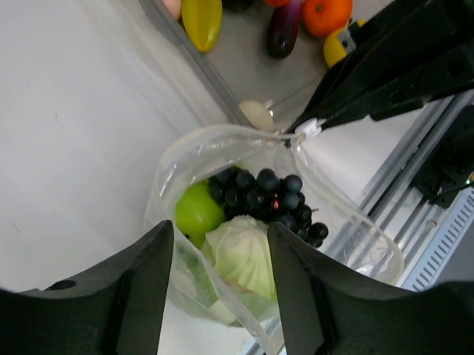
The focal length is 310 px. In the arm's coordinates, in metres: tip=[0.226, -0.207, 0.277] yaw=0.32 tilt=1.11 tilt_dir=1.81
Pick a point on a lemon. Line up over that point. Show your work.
Lemon: at (333, 51)
Where the gripper would land: (195, 246)
Error right in the picture: about 0.198 m
Error up in the picture: about 0.295 m
Picture right, in the arm's axes = (cos(yaw), sin(yaw)) = (cos(0.32), sin(0.32)) = (0.949, 0.315)
Picture up, in the arm's axes = (-sin(yaw), cos(yaw)) = (-0.315, 0.949)
Move = error right * picture right + error up * picture up = 0.198 * (0.949, 0.315) + 0.295 * (-0.315, 0.949) = (0.095, 0.342) m
Goal = tip + move = (0.226, -0.207) + (0.095, 0.342) = (0.321, 0.135) m
Distance to move = sqrt(0.095^2 + 0.342^2) = 0.355 m
Lined up before the move (within 0.02 m)? 0.355 >= 0.02, so no
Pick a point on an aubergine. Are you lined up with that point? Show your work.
Aubergine: at (283, 25)
Where the gripper would land: (195, 246)
Error right in the picture: about 0.120 m
Error up in the picture: about 0.328 m
Picture right, in the arm's axes = (cos(yaw), sin(yaw)) = (cos(0.32), sin(0.32)) = (0.949, 0.315)
Picture up, in the arm's axes = (-sin(yaw), cos(yaw)) = (-0.315, 0.949)
Move = error right * picture right + error up * picture up = 0.120 * (0.949, 0.315) + 0.328 * (-0.315, 0.949) = (0.011, 0.349) m
Goal = tip + move = (0.226, -0.207) + (0.011, 0.349) = (0.237, 0.142) m
Distance to move = sqrt(0.011^2 + 0.349^2) = 0.349 m
Lined up (within 0.02 m)? 0.349 >= 0.02, so no
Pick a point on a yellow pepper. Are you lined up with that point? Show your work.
Yellow pepper: at (202, 15)
Where the gripper would land: (195, 246)
Error right in the picture: about -0.001 m
Error up in the picture: about 0.325 m
Picture right, in the arm's axes = (cos(yaw), sin(yaw)) = (cos(0.32), sin(0.32)) = (0.949, 0.315)
Picture up, in the arm's axes = (-sin(yaw), cos(yaw)) = (-0.315, 0.949)
Move = error right * picture right + error up * picture up = -0.001 * (0.949, 0.315) + 0.325 * (-0.315, 0.949) = (-0.103, 0.308) m
Goal = tip + move = (0.226, -0.207) + (-0.103, 0.308) = (0.123, 0.101) m
Distance to move = sqrt((-0.103)^2 + 0.308^2) = 0.325 m
Lined up (within 0.02 m)? 0.325 >= 0.02, so no
